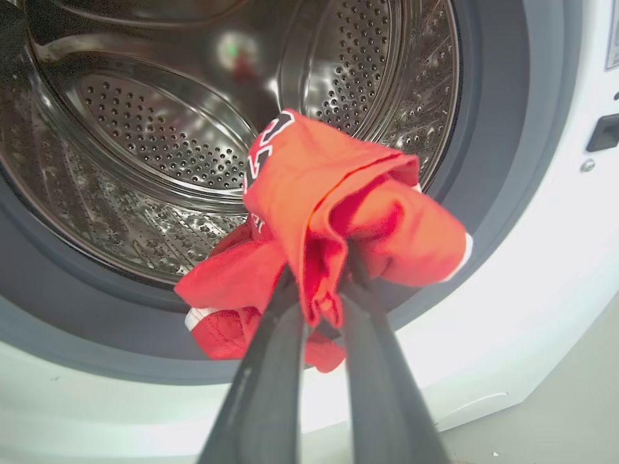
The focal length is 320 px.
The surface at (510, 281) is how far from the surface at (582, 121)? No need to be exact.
137 mm

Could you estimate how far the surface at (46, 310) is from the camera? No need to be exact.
189 mm

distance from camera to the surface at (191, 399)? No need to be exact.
282 mm

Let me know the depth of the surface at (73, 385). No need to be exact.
240 mm

